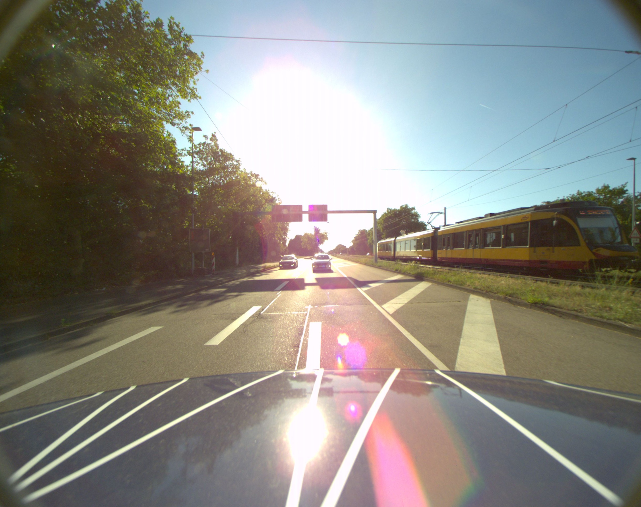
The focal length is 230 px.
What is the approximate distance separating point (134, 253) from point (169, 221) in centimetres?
288

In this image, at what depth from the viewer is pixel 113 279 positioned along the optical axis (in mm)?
10965

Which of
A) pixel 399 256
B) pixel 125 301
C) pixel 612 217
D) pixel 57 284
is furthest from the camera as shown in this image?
pixel 399 256

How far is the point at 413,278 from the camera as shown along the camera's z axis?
12.7m

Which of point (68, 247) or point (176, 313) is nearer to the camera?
point (176, 313)

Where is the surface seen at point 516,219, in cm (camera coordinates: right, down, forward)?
(1102, -204, 1271)

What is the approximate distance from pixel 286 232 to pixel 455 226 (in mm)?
51618

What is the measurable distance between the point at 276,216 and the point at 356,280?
51.0 feet

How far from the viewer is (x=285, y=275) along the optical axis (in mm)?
17114

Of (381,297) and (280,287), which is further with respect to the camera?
(280,287)

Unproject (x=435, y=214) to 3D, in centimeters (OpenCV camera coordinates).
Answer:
(1159, -425, 2291)

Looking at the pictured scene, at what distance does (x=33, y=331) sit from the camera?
4.97 meters

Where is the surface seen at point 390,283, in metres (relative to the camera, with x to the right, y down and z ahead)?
(3.78, 1.48, 12.41)

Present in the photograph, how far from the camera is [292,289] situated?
34.9 ft

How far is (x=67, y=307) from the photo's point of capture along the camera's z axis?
7.05 m

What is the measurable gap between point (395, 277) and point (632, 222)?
33.3 ft

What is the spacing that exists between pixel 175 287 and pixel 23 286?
4624 millimetres

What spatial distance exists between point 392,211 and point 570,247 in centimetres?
7245

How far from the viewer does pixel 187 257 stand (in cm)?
1622

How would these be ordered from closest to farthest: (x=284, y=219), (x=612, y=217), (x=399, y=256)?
(x=612, y=217) < (x=284, y=219) < (x=399, y=256)

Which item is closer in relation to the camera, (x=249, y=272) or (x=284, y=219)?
(x=249, y=272)

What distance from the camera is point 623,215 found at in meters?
9.20

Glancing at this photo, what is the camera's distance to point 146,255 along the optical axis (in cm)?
1365
